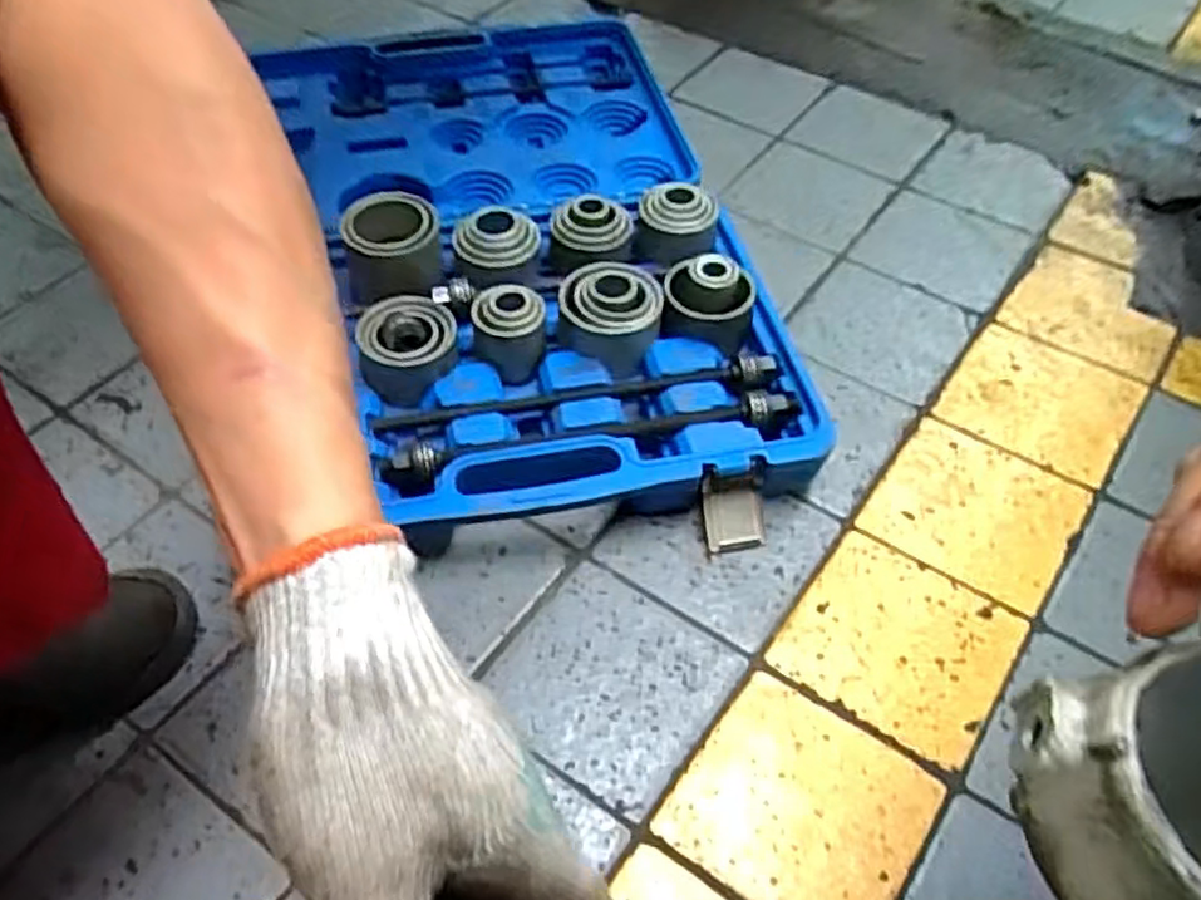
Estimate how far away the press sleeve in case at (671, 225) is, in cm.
79.5
